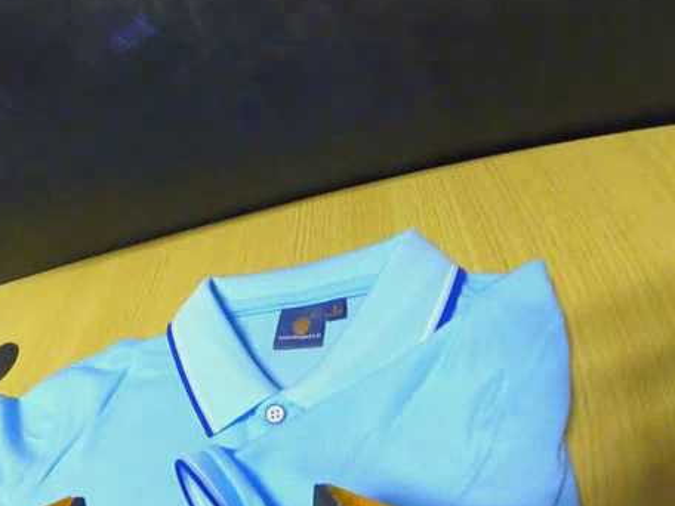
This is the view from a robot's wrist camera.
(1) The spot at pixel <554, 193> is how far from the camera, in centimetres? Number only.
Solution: 26.2
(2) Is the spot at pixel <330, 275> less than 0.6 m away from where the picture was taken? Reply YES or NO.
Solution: YES.
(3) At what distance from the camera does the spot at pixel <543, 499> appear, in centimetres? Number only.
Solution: 13.1
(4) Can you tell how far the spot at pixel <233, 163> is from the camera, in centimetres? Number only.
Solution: 31.3
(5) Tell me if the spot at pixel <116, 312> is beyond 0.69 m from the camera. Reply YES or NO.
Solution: NO.
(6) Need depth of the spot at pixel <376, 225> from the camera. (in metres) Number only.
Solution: 0.295
